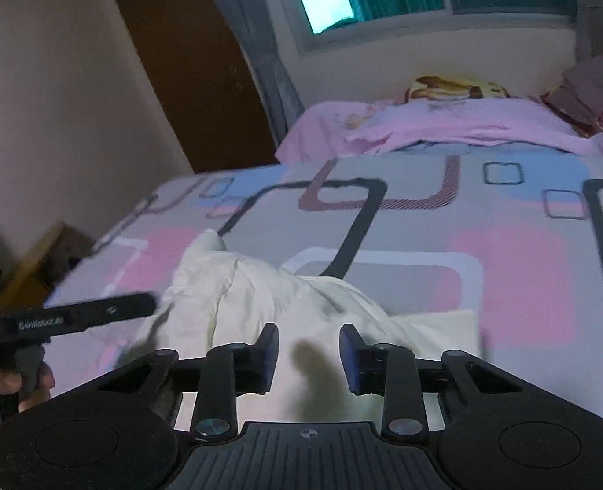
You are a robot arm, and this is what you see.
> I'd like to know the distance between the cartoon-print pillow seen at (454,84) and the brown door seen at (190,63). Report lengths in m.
About 1.75 m.
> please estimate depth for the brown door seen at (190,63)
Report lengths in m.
About 1.99 m.
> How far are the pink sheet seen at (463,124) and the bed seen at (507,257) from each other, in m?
About 0.45 m.
